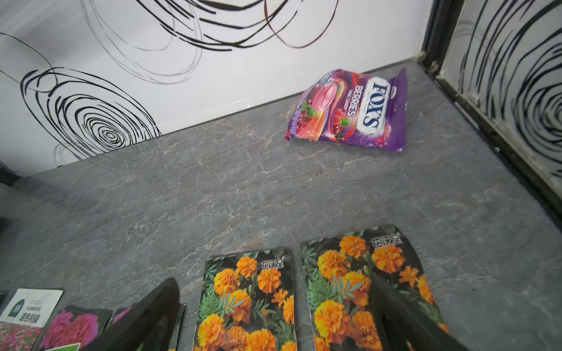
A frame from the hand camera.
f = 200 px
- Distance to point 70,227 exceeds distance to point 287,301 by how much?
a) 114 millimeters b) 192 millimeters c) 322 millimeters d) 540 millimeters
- b
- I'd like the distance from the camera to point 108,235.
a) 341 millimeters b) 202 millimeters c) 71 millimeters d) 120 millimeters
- a
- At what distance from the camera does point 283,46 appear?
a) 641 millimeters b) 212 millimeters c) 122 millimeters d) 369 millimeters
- d
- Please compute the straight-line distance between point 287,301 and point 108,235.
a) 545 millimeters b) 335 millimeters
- b
